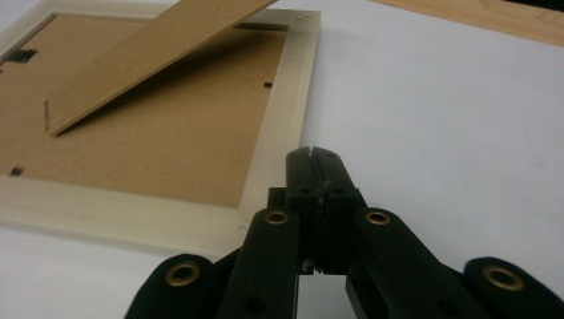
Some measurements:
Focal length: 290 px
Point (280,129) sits 6.6 inches from the camera.
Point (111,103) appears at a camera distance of 7.4 inches.
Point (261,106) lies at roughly 7.2 inches from the camera.
